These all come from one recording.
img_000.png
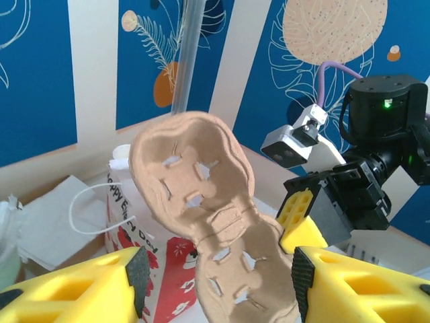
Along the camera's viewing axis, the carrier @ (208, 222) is 225 mm out.
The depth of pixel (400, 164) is 312 mm.
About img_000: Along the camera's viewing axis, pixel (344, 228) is 255 mm out.
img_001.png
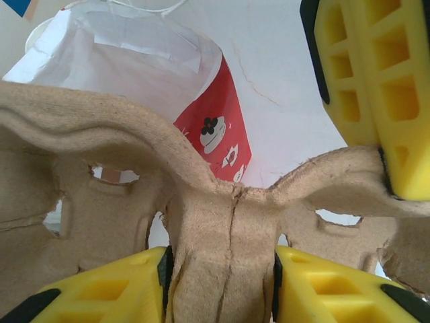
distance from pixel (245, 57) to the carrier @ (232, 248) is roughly 511 mm
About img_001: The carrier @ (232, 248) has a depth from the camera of 70 mm.
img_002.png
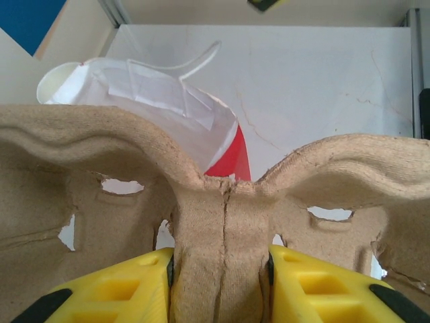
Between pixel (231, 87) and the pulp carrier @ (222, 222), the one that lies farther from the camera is pixel (231, 87).
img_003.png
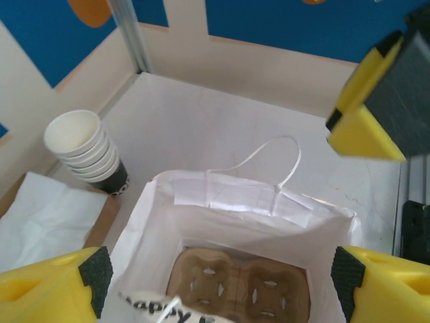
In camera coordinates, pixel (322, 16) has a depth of 510 mm.
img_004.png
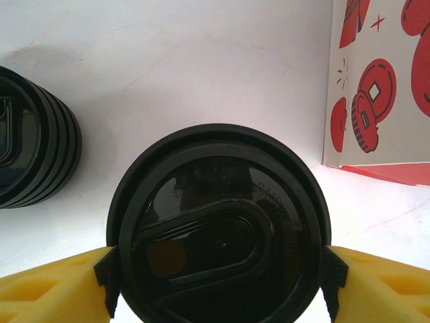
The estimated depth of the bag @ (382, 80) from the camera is 140 mm.
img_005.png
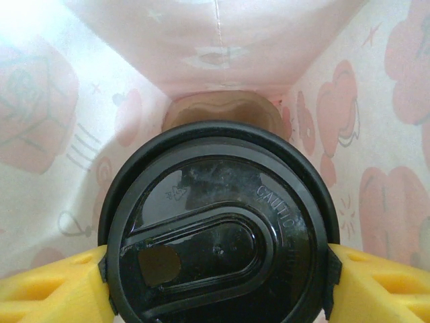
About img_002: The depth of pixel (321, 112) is 506 mm.
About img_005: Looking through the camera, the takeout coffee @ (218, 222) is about 80 mm away.
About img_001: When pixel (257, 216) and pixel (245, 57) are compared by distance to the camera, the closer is pixel (257, 216).
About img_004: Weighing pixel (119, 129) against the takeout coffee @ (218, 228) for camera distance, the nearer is the takeout coffee @ (218, 228).
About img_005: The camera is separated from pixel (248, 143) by 85 mm.
